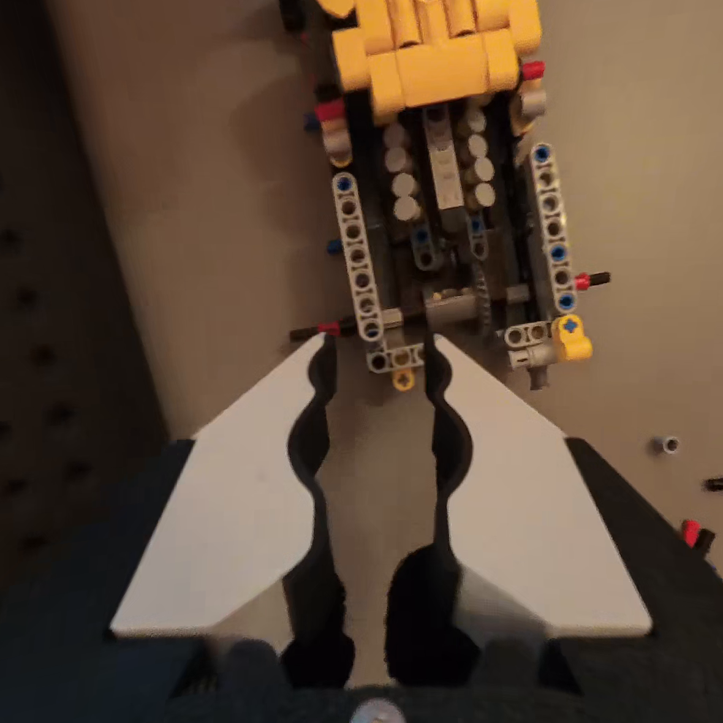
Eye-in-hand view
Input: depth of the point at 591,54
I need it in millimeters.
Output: That's 203 millimeters.
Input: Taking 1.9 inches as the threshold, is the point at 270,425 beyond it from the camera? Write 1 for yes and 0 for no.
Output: 1
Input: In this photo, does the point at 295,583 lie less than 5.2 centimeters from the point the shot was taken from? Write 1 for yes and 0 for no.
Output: 0
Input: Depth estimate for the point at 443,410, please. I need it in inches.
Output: The depth is 4.0 inches.
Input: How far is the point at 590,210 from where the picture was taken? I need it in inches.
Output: The point at 590,210 sits about 7.9 inches away.
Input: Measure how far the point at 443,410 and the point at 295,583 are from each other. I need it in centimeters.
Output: Roughly 4.8 centimeters.
